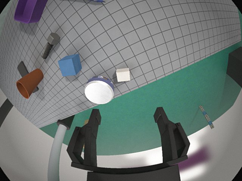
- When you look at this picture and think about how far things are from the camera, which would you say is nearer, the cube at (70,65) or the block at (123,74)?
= cube
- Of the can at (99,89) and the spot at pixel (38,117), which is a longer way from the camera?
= spot at pixel (38,117)
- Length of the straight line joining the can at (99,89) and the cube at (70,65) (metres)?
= 0.098
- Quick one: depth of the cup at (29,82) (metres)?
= 0.162
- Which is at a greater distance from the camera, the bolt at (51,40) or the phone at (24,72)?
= phone
